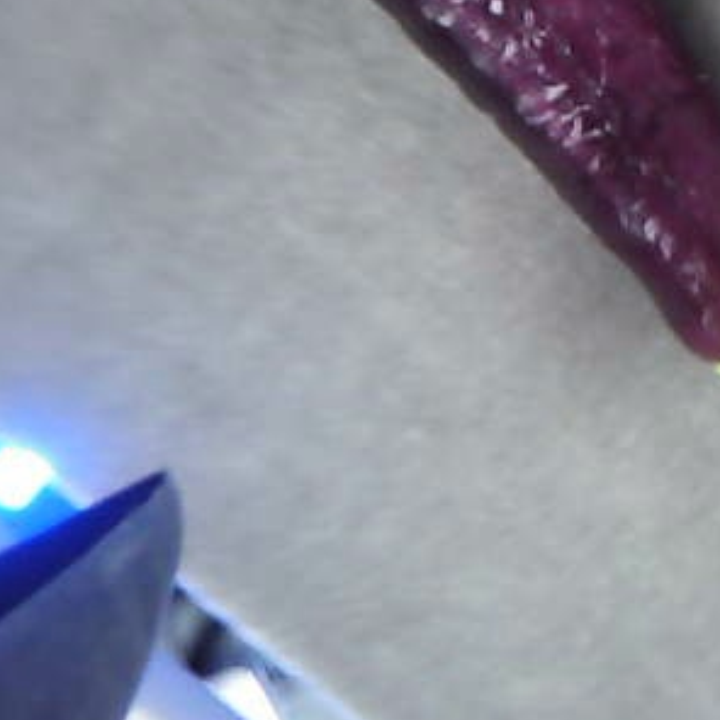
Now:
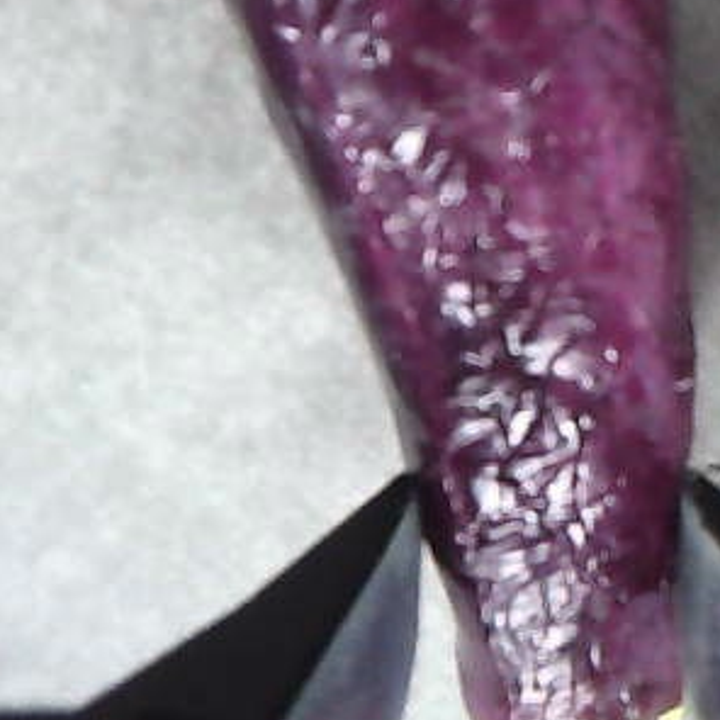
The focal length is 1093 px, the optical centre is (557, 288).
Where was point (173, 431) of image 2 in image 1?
[325, 231]
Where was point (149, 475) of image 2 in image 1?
[311, 264]
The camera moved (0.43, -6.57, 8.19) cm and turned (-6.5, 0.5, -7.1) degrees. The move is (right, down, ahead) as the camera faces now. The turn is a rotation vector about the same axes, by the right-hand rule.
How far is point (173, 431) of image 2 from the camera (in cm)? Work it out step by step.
Same point in image 1: (325, 231)
Lens distortion: small
Without the rotation = (325, 231) rotated by (6.5, -0.5, 7.1) degrees = (328, 76)
Parallax in y = 76 - 431 = -355 px
Pixels from centre = 76 - 288 = -212 px
Depth = (focal length · move down - pixels from centre · move ahead) / parallax = (1093 · (-6.57) - (-212) · 8.19) / (-355) = (-7181.01 - (-1736.28)) / (-355) = -5444.73 / (-355) = 15.3 cm
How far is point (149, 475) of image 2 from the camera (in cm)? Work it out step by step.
Same point in image 1: (311, 264)
Lens distortion: small
Without the rotation = (311, 264) rotated by (6.5, -0.5, 7.1) degrees = (311, 108)
Parallax in y = 108 - 475 = -367 px
Pixels from centre = 108 - 288 = -180 px
Depth = (focal length · move down - pixels from centre · move ahead) / parallax = (1093 · (-6.57) - (-180) · 8.19) / (-367) = (-7181.01 - (-1474.2)) / (-367) = -5706.81 / (-367) = 15.5 cm
